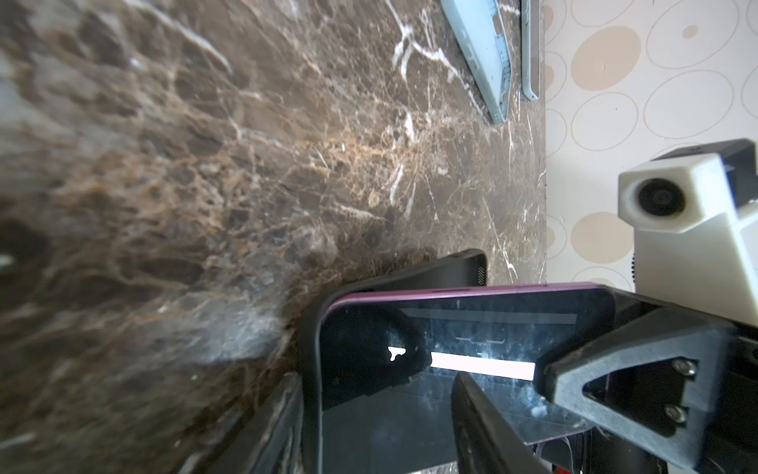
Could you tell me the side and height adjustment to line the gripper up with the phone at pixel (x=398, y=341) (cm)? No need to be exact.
Right: 1 centimeter, then up: 1 centimeter.
